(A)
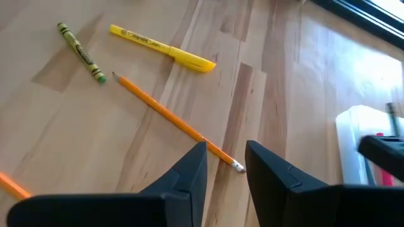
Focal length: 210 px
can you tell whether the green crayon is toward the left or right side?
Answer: left
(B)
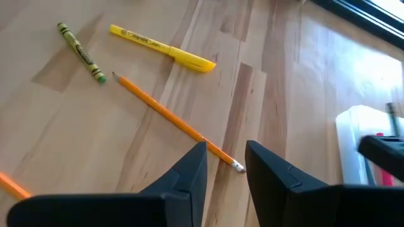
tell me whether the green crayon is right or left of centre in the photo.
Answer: left
